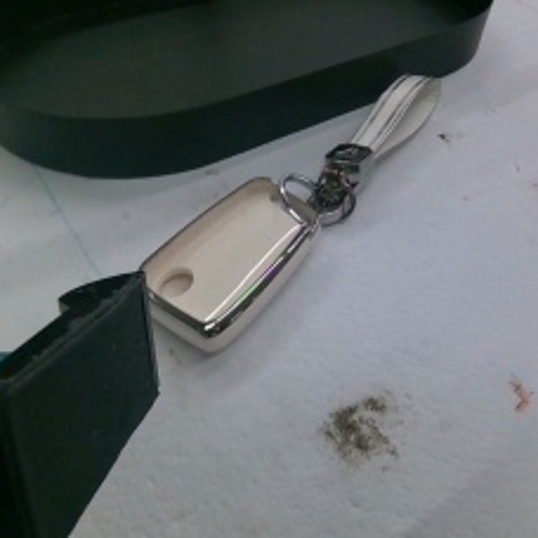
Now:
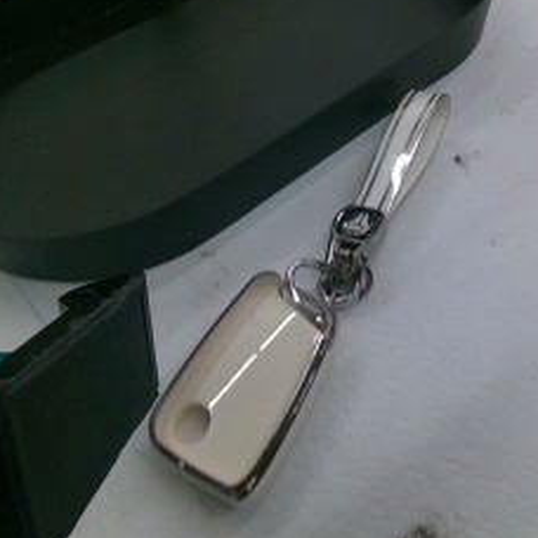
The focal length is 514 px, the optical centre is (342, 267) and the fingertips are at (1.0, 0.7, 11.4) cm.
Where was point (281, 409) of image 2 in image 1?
[258, 276]
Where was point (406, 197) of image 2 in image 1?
[392, 151]
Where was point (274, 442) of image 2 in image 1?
[247, 300]
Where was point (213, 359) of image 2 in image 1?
[203, 238]
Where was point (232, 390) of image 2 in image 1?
[215, 261]
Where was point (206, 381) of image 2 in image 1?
[194, 252]
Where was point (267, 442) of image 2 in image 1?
[241, 300]
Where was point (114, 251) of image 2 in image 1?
[125, 152]
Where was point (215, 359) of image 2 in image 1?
[205, 239]
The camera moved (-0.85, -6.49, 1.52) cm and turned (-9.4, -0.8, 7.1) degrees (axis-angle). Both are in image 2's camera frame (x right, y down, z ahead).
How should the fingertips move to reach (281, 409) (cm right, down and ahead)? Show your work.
In image 1: (258, 276)
Lens distortion: small
Corrected for the turn = (258, 276) rotated by (9.4, 0.8, -7.1) degrees = (261, 201)
Parallax in y = 201 − 409 = -208 px
Pixels from centre = 201 − 267 = -66 px
Depth = (focal length × move down − pixels from centre × move ahead) / parallax = (514 × (-6.49) − (-66) × 1.52) / (-208) = (-3335.86 − (-100.32)) / (-208) = -3235.54 / (-208) = 15.6 cm
Right of the camera = (x − centre x) × depth / focal length = (281 − 342) × 15.6 / 514 = -1.9 cm
Down from the camera = (y − centre y) × depth / focal length = (409 − 267) × 15.6 / 514 = 4.3 cm
From the fingertips = (right, down, depth) − fingertips = (-1.9, 4.3, 15.6) − (1.0, 0.7, 11.4) = (-2.9, 3.6, 4.2) cm
Is that point where the fingertips would close? no
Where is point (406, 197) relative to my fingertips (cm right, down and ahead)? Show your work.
In image 1: (392, 151)
Lens distortion: small
Corrected for the turn = (392, 151) rotated by (9.4, 0.8, -7.1) degrees = (381, 52)
Parallax in y = 52 − 197 = -145 px
Pixels from centre = 52 − 267 = -215 px
Depth = (focal length × move down − pixels from centre × move ahead) / parallax = (514 × (-6.49) − (-215) × 1.52) / (-145) = (-3335.86 − (-326.8)) / (-145) = -3009.06 / (-145) = 20.8 cm
Right of the camera = (x − centre x) × depth / focal length = (406 − 342) × 20.8 / 514 = 2.6 cm
Down from the camera = (y − centre y) × depth / focal length = (197 − 267) × 20.8 / 514 = -2.8 cm
From the fingertips = (right, down, depth) − fingertips = (2.6, -2.8, 20.8) − (1.0, 0.7, 11.4) = (1.6, -3.5, 9.4) cm
Is that point where the fingertips would close? no
